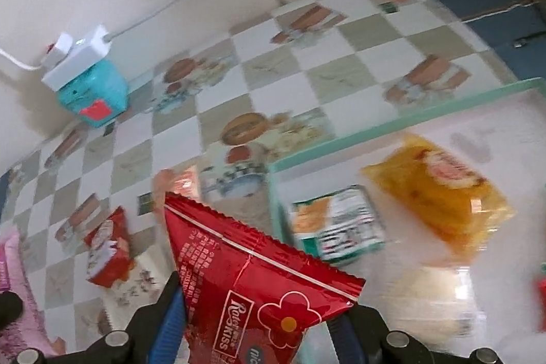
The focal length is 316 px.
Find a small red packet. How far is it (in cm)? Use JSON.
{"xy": [107, 254], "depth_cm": 26.7}
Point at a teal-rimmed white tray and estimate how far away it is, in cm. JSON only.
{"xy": [402, 128], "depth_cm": 23.9}
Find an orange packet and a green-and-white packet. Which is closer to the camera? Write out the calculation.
Orange packet: pixel (438, 192), depth: about 18.3 cm
Green-and-white packet: pixel (338, 229), depth: about 21.3 cm
Comparison: 18.3 < 21.3
Closer: orange packet
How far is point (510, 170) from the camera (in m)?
0.202
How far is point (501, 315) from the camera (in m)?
0.163
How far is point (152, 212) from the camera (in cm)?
32.2
